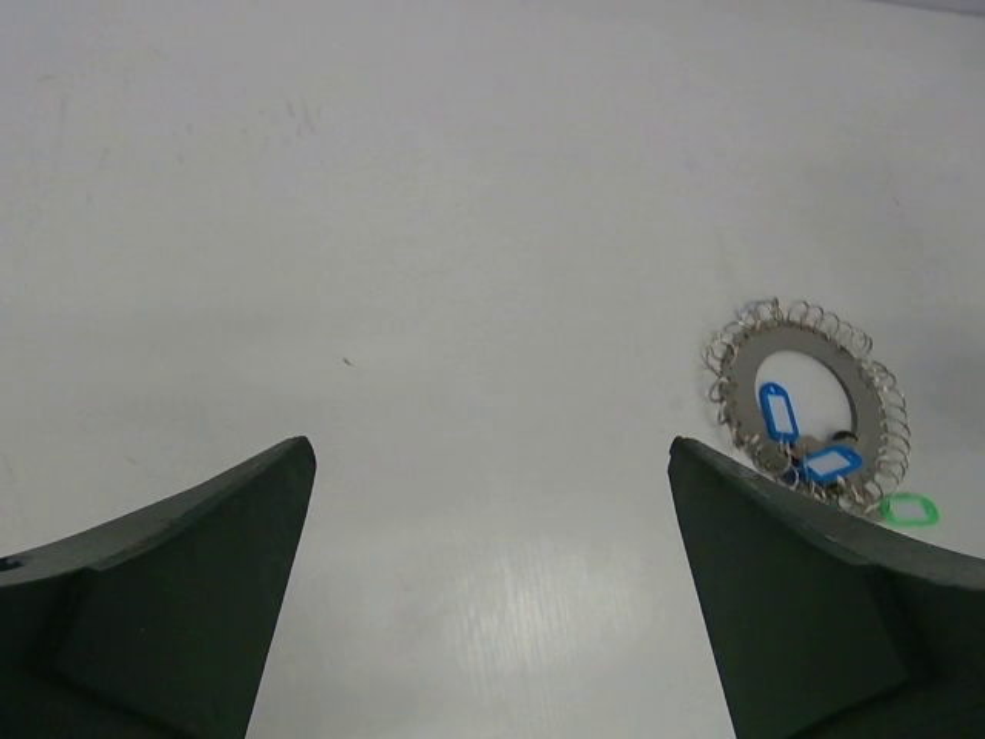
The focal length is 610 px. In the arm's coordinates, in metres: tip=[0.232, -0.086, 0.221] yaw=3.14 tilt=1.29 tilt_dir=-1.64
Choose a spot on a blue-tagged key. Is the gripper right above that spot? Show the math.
Blue-tagged key: pixel (774, 399)
Spot straight below the gripper: (412, 551)
Gap right in the picture: about 0.257 m
Gap up in the picture: about 0.112 m
Picture right, in the arm's axes = (cos(yaw), sin(yaw)) = (cos(3.14), sin(3.14)) = (-1.000, 0.002)
Picture up, in the arm's axes = (-sin(yaw), cos(yaw)) = (-0.002, -1.000)
Move = gap right * picture right + gap up * picture up = 0.257 * (-1.000, 0.002) + 0.112 * (-0.002, -1.000) = (-0.257, -0.111) m
Target = tip + move = (0.232, -0.086) + (-0.257, -0.111) = (-0.025, -0.197) m
Distance to move = sqrt((-0.257)^2 + (-0.111)^2) = 0.280 m
Lined up (within 0.02 m)? 0.280 >= 0.02, so no
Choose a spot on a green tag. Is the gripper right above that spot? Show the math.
Green tag: pixel (904, 508)
Spot straight below the gripper: (412, 551)
Gap right in the picture: about 0.349 m
Gap up in the picture: about 0.038 m
Picture right, in the arm's axes = (cos(yaw), sin(yaw)) = (cos(3.14), sin(3.14)) = (-1.000, 0.002)
Picture up, in the arm's axes = (-sin(yaw), cos(yaw)) = (-0.002, -1.000)
Move = gap right * picture right + gap up * picture up = 0.349 * (-1.000, 0.002) + 0.038 * (-0.002, -1.000) = (-0.349, -0.037) m
Target = tip + move = (0.232, -0.086) + (-0.349, -0.037) = (-0.117, -0.123) m
Distance to move = sqrt((-0.349)^2 + (-0.037)^2) = 0.351 m
Lined up (within 0.02 m)? 0.351 >= 0.02, so no
